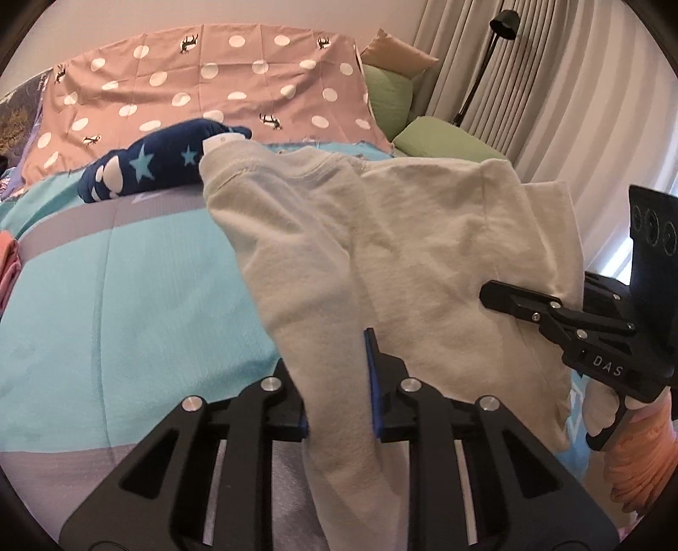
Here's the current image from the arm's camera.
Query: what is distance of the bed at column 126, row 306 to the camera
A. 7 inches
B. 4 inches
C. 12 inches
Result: A.
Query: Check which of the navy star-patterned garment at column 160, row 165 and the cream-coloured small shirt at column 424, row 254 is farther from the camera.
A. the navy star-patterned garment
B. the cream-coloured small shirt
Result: A.
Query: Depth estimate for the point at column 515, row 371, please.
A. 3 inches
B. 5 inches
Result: B.
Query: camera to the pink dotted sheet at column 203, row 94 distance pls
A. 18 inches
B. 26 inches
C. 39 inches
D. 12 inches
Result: B.
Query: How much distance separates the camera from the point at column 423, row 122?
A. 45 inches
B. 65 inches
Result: A.
